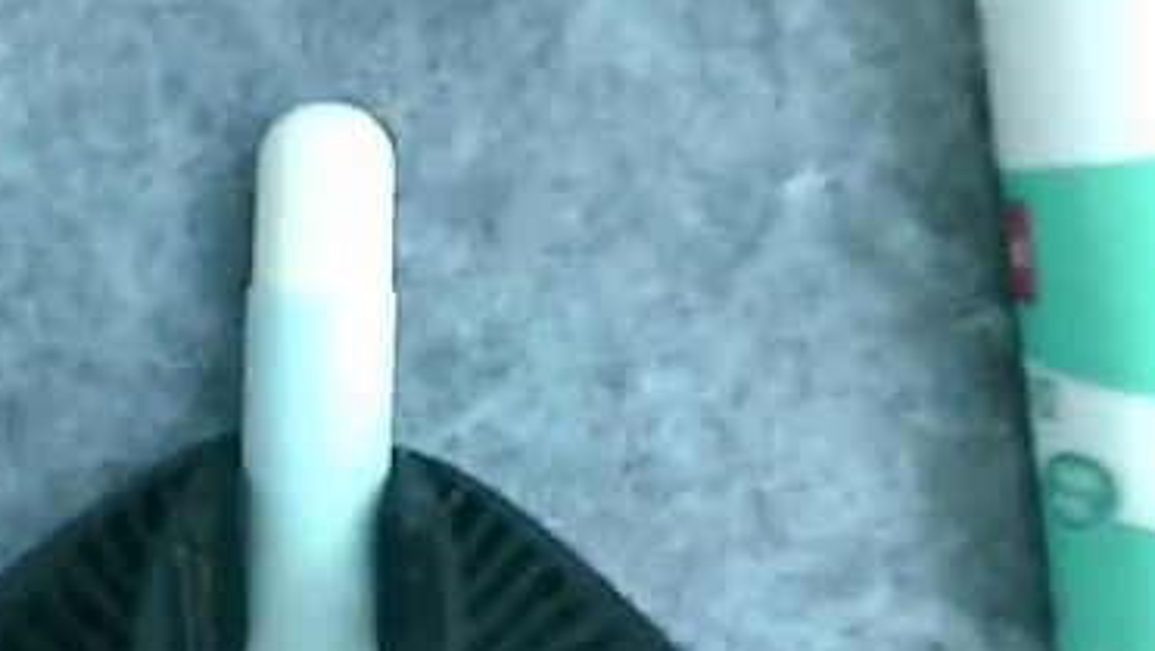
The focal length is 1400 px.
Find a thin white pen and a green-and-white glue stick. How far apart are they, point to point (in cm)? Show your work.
Thin white pen: at (319, 285), depth ≈ 10.8 cm
Green-and-white glue stick: at (1134, 403), depth ≈ 11.1 cm
Difference across the image ≈ 6.5 cm
Depth difference = 11.1 - 10.8 = 0.3 cm
Distance = √(difference across the image² + depth difference²) = √(6.5² + 0.3²) = 6.5 cm
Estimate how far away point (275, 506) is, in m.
0.110
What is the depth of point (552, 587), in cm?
10.2
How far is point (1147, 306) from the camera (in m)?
0.110
